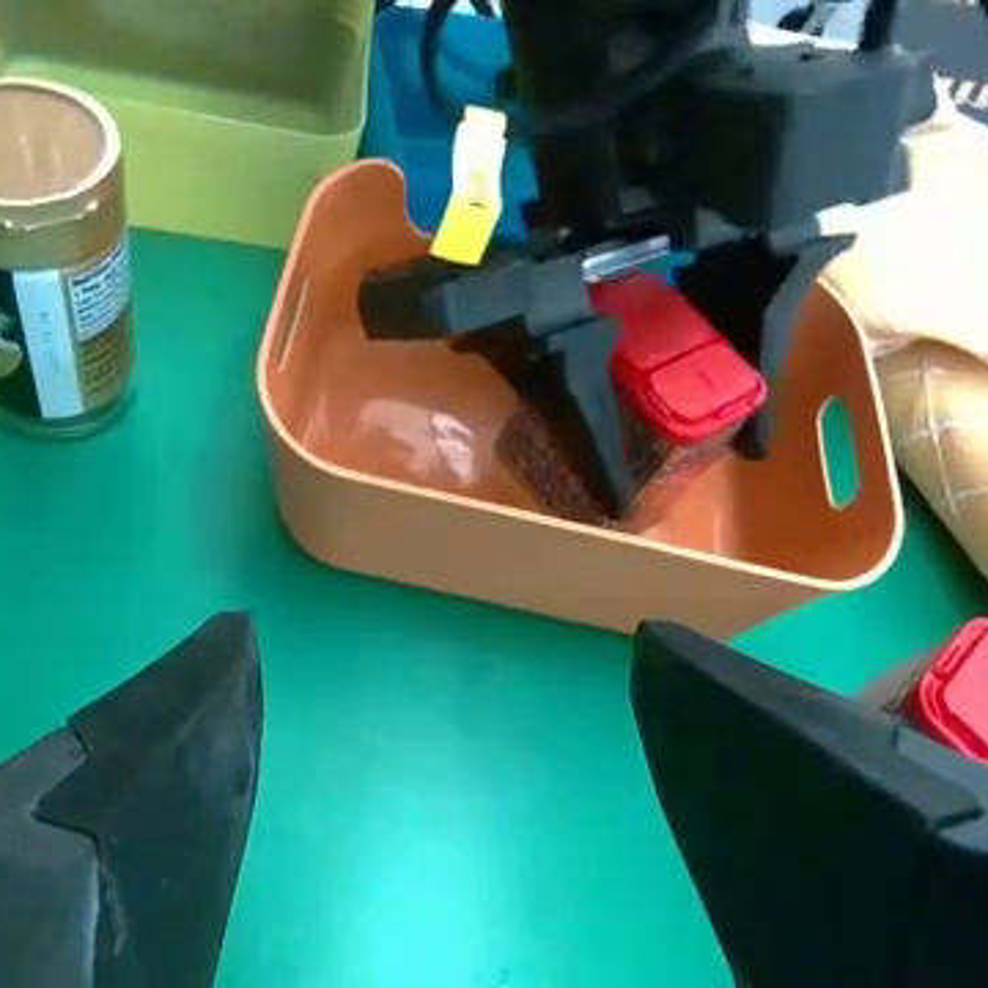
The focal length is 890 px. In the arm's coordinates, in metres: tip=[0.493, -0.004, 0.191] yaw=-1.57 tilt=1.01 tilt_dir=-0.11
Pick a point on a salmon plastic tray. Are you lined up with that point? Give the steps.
Salmon plastic tray: pixel (388, 561)
Spot straight below the gripper: (304, 939)
Gap right in the image ~ 0.020 m
Gap up in the image ~ 0.112 m
Image right, in the arm's axes = (cos(yaw), sin(yaw)) = (cos(-1.57), sin(-1.57)) = (0.001, -1.000)
Image up, in the arm's axes = (-sin(yaw), cos(yaw)) = (1.000, 0.001)
Move = gap right * image right + gap up * image up = 0.020 * (0.001, -1.000) + 0.112 * (1.000, 0.001) = (0.112, -0.020) m
Target = tip + move = (0.493, -0.004) + (0.112, -0.020) = (0.605, -0.024) m
Distance to move = sqrt(0.112**2 + (-0.020)**2) = 0.114 m
Lined up (within 0.02 m)? 0.114 >= 0.02, so no
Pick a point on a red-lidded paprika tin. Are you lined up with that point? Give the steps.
Red-lidded paprika tin: pixel (684, 385)
Spot straight below the gripper: (304, 939)
Gap right in the image ~ 0.105 m
Gap up in the image ~ 0.147 m
Image right, in the arm's axes = (cos(yaw), sin(yaw)) = (cos(-1.57), sin(-1.57)) = (0.001, -1.000)
Image up, in the arm's axes = (-sin(yaw), cos(yaw)) = (1.000, 0.001)
Move = gap right * image right + gap up * image up = 0.105 * (0.001, -1.000) + 0.147 * (1.000, 0.001) = (0.147, -0.105) m
Target = tip + move = (0.493, -0.004) + (0.147, -0.105) = (0.640, -0.109) m
Distance to move = sqrt(0.147**2 + (-0.105)**2) = 0.181 m
Lined up (within 0.02 m)? 0.181 >= 0.02, so no
